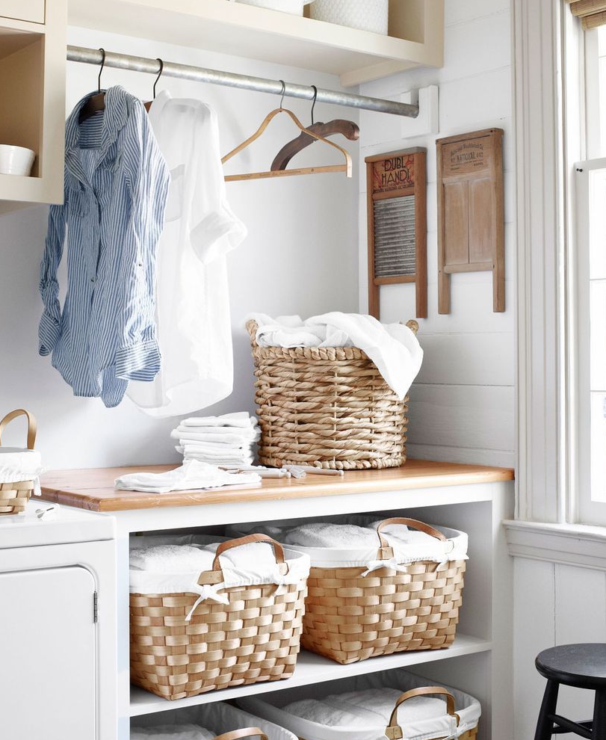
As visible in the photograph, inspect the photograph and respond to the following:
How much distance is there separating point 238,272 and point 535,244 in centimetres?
86

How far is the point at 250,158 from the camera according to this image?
113 inches

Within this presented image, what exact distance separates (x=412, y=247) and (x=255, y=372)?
2.06 feet

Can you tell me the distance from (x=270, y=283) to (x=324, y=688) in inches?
47.2

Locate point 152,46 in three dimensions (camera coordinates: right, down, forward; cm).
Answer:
(-41, -88, 267)

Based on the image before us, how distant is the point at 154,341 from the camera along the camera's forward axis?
7.00 ft

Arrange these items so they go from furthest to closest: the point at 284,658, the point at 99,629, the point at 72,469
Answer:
the point at 72,469, the point at 284,658, the point at 99,629

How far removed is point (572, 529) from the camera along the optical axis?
2427 mm

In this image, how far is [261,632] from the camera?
83.3 inches

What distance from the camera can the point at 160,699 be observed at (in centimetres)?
203

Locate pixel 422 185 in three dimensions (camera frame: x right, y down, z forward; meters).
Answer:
(0.35, -0.54, 2.90)

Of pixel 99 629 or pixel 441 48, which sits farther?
pixel 441 48

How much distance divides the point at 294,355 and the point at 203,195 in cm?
48

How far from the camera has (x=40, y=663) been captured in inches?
68.3

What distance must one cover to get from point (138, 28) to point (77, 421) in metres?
1.04

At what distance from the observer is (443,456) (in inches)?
113

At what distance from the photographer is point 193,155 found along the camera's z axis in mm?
2344

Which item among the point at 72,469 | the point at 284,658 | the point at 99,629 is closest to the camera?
the point at 99,629

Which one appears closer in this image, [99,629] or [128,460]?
[99,629]

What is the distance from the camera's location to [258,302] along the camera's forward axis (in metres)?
2.91

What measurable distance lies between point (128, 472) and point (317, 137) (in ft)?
3.31

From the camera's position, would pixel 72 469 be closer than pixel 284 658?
No

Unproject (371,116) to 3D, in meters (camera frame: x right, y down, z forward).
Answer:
(0.22, -0.80, 3.08)
